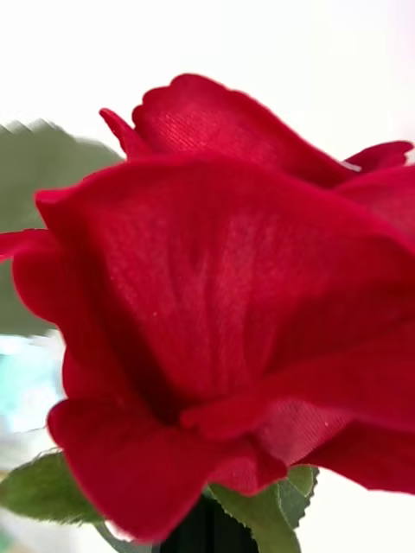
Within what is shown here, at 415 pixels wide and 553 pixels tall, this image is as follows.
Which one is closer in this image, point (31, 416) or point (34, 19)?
point (34, 19)

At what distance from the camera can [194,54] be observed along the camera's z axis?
0.10 m

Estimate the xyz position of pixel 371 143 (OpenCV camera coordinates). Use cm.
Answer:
(4.8, -3.8, 9.7)

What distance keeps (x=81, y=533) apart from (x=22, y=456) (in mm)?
46

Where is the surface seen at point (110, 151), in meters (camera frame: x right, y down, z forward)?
(-0.032, -0.044, 0.118)

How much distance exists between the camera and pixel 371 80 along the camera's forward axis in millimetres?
94

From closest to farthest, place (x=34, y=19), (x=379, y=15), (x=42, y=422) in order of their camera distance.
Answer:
(x=379, y=15) → (x=34, y=19) → (x=42, y=422)

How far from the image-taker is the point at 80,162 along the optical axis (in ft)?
0.40

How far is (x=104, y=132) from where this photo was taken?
0.385 feet

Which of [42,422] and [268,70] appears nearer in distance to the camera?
[268,70]

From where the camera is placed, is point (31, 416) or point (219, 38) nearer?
point (219, 38)

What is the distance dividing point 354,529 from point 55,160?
17.4cm

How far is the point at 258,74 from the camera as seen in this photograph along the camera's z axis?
0.10 m

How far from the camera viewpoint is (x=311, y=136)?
9.9 cm

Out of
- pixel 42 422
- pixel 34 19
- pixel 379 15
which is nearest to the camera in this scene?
pixel 379 15

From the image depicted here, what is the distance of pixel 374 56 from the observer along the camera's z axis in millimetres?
93

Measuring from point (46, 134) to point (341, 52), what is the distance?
0.331 ft

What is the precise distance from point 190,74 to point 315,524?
0.16 m

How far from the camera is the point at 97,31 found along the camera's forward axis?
11.1 cm

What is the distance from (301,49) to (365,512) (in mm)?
155

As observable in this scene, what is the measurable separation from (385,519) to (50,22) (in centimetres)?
20.8

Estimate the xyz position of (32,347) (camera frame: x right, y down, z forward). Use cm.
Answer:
(-7.3, 3.0, 14.4)

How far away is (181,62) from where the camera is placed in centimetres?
10.6
